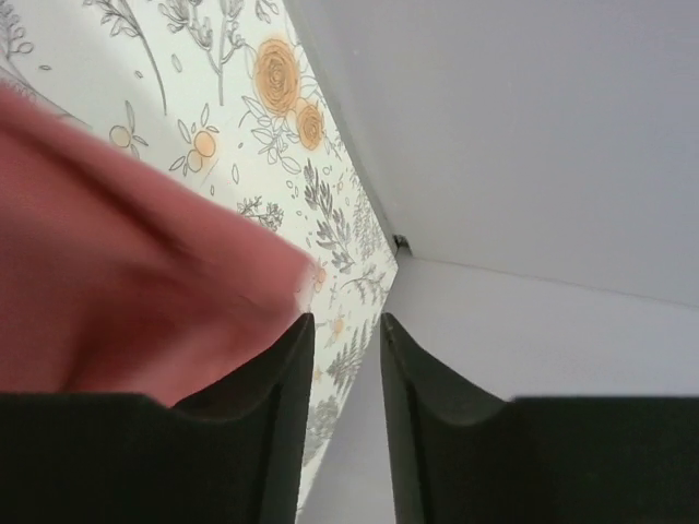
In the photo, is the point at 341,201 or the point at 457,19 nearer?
the point at 457,19

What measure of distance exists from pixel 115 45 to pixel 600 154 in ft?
0.925

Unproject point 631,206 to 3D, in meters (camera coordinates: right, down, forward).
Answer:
(0.205, -0.044, 0.309)

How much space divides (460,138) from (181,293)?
231mm

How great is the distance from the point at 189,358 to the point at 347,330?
0.205 m

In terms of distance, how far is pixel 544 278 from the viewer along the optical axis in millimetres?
433

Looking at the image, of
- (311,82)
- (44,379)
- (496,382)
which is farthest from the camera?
(496,382)

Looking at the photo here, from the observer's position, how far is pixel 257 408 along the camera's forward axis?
68mm

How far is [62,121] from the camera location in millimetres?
143

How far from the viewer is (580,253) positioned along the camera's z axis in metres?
0.377

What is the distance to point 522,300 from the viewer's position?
0.432 m

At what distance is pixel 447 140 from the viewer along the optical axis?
1.057 ft

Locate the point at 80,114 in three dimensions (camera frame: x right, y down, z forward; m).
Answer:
(-0.095, -0.054, 0.149)

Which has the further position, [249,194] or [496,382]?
[496,382]

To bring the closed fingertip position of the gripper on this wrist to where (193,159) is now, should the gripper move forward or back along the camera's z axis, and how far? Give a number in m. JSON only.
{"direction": "forward", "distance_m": 0.046}

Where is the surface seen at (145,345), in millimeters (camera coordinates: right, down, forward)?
(-77, 30, 162)

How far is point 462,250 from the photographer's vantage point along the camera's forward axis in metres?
0.448

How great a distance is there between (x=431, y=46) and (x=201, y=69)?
0.144 metres

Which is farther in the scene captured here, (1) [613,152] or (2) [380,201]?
(2) [380,201]

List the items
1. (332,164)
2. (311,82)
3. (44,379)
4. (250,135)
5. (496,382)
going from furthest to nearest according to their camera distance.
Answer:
(496,382) > (332,164) > (311,82) > (250,135) > (44,379)

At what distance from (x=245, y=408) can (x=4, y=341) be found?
9.9cm

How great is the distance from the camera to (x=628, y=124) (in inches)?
10.08

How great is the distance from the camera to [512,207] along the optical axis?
1.183 feet

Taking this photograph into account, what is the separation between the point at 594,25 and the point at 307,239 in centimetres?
20.0

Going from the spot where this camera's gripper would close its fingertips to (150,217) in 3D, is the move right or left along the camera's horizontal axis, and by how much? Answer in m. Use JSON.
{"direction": "left", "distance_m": 0.072}

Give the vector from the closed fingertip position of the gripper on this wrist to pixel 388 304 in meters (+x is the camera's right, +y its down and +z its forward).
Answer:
(0.044, 0.022, 0.325)

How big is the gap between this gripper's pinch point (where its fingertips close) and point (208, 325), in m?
0.068
